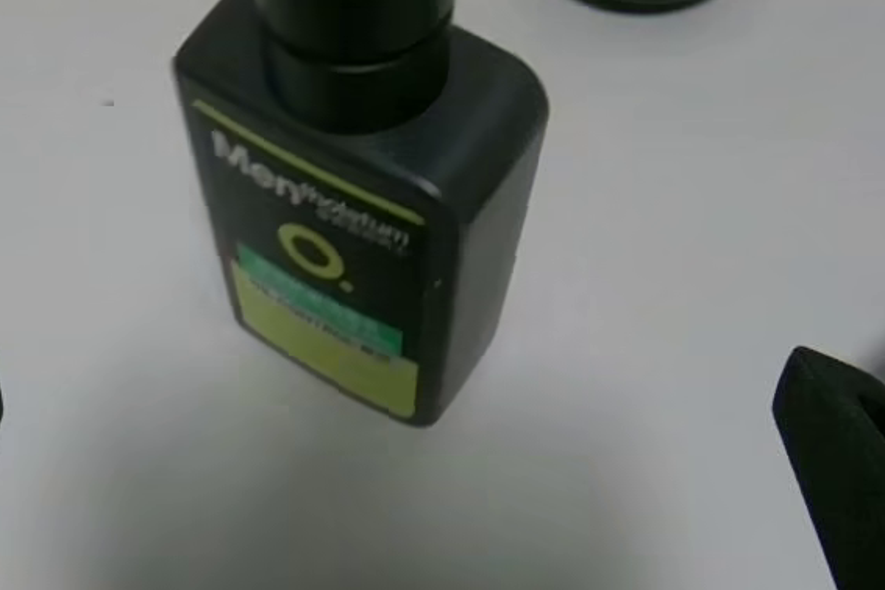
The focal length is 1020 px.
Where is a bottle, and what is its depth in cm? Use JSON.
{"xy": [361, 116], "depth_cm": 17.1}
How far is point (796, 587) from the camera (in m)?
0.247
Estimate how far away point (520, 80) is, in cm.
18.1
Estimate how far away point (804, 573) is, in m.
0.249
